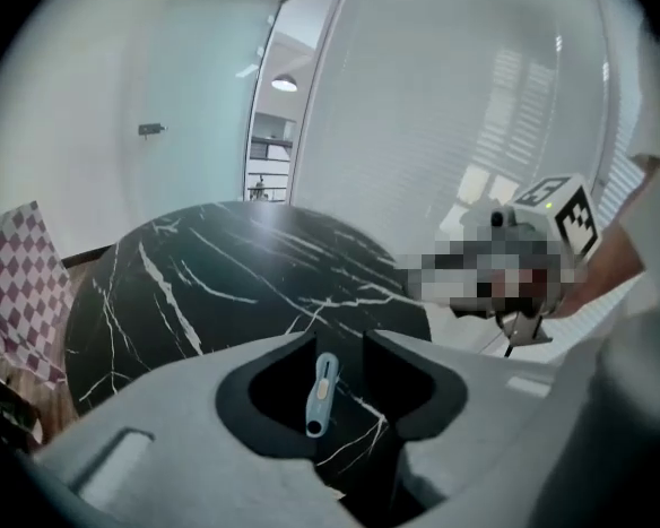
The estimated depth of the spot at column 214, row 254 from the camera is 35.2cm.
Looking through the camera, the spot at column 240, row 280 is about 31.5cm away.
The z-distance from the camera to the spot at column 476, row 192 is 34.8cm.
